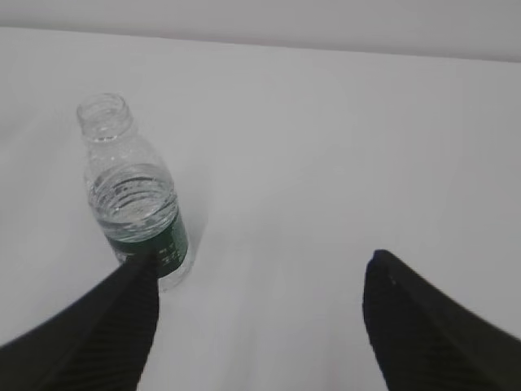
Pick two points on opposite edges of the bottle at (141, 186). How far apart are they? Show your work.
Real size ~ 5.7 cm
Endpoints: (91, 209), (170, 174)
Apparent size = sqrt((170 - 91)**2 + (209 - 174)**2) = 86 px
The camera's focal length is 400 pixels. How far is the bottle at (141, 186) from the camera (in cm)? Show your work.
Depth = focal length * real size / apparent size = 400 * 5.7 / 86 = 26.5 cm
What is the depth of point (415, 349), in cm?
8.6
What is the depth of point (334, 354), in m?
0.303
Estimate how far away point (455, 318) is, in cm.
8.1
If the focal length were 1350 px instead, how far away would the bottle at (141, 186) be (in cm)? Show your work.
Depth = focal length * real size / apparent size = 1350 * 5.7 / 86 = 89.5 cm
